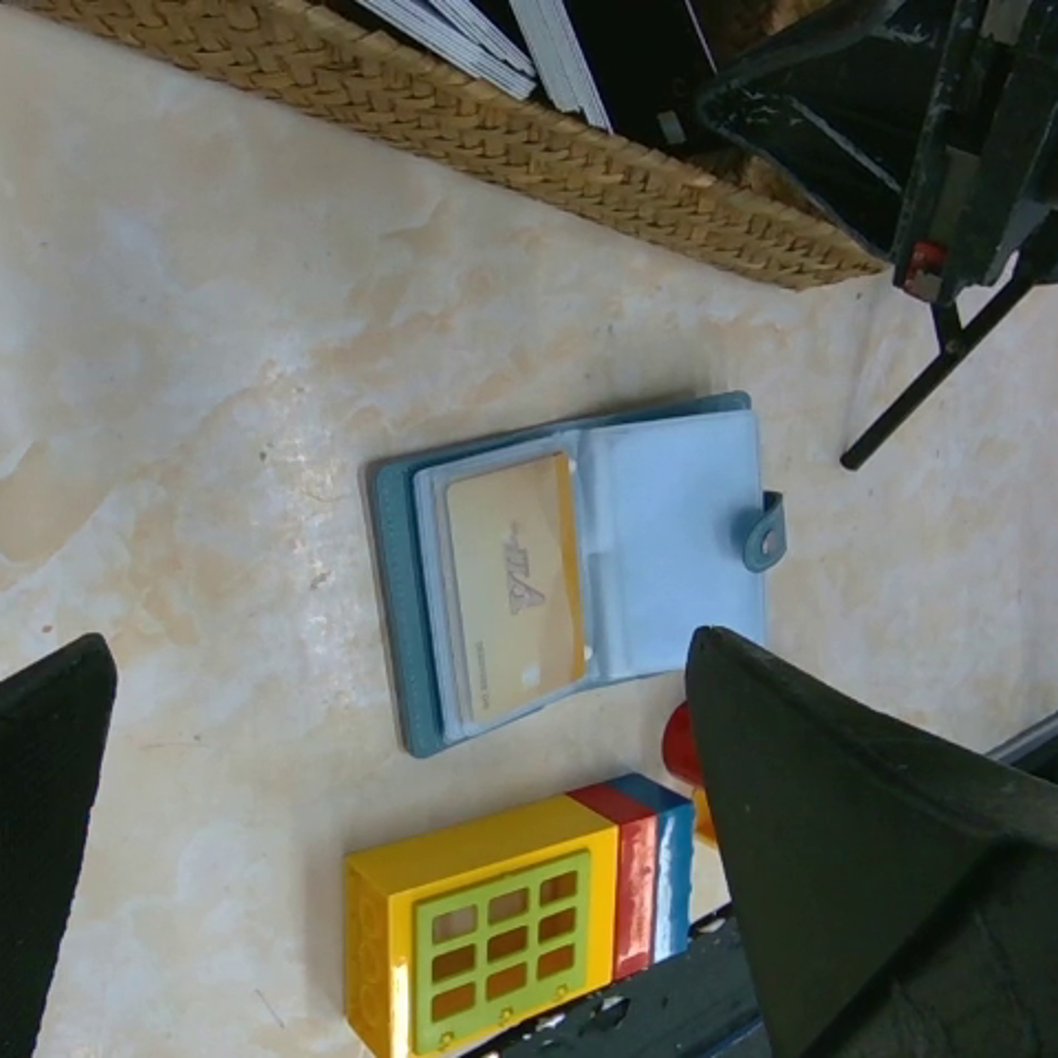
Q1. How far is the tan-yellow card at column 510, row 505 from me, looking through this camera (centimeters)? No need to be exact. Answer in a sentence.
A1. The tan-yellow card at column 510, row 505 has a depth from the camera of 33 cm.

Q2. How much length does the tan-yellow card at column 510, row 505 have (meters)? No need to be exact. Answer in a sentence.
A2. In real life, the tan-yellow card at column 510, row 505 is about 0.08 m long.

